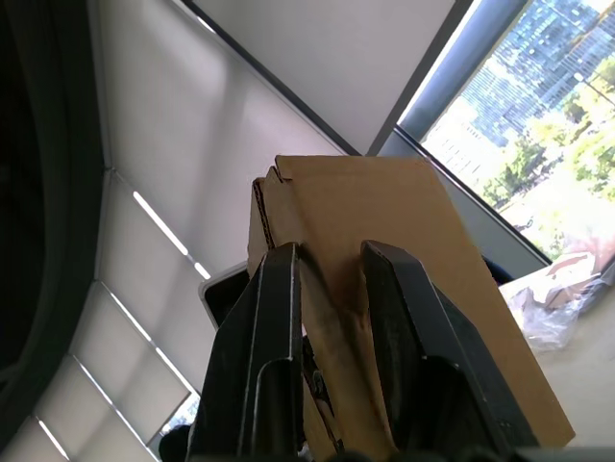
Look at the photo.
Looking at the surface at (351, 23) and the surface at (430, 235), the camera sits closer to the surface at (430, 235).
The estimated depth of the surface at (256, 287) from the camera is 0.076 m.
Of the two, the surface at (515, 297) and the surface at (311, 135), the one nearest the camera is the surface at (515, 297).
The z-distance from the camera to the surface at (363, 243) is 0.098 m.
